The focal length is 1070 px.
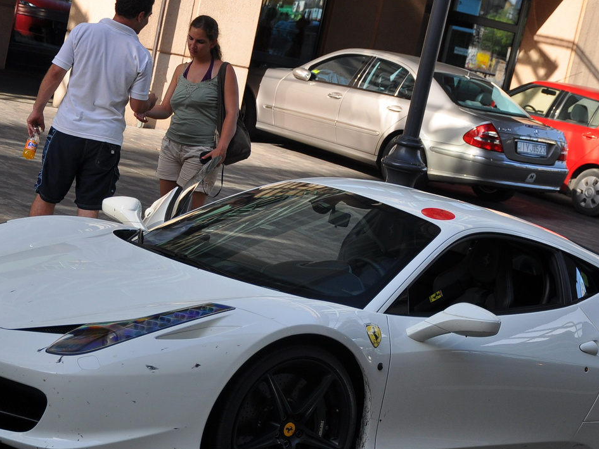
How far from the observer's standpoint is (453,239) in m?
4.71

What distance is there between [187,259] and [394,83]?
30.9ft

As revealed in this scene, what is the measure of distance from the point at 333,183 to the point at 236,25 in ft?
33.2

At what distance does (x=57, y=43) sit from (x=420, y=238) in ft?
51.6

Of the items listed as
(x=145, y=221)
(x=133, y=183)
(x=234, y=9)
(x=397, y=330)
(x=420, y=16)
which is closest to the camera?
(x=397, y=330)

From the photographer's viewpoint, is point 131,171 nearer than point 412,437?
No

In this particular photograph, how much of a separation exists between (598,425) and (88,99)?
11.2 ft

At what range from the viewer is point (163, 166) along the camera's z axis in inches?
293

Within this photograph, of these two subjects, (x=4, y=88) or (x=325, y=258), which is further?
(x=4, y=88)

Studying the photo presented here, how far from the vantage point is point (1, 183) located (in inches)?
356

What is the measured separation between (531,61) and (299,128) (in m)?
6.79

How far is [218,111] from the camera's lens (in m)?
7.20

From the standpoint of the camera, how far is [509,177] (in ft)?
42.7

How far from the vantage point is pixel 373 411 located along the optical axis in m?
4.22

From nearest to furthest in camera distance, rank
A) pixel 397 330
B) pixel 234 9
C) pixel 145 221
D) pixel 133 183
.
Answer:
pixel 397 330 < pixel 145 221 < pixel 133 183 < pixel 234 9

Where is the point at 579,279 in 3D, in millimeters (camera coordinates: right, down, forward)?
(1337, 264, 5086)

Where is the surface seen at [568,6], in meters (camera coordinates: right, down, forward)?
(4.78, -3.88, 18.97)

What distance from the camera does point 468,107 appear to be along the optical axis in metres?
13.3

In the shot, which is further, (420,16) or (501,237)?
(420,16)

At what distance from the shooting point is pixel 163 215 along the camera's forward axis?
5.97 meters

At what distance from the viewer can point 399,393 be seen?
4268 mm

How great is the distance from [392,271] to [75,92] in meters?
2.69

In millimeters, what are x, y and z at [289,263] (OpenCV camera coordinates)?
(-43, 165, 4583)
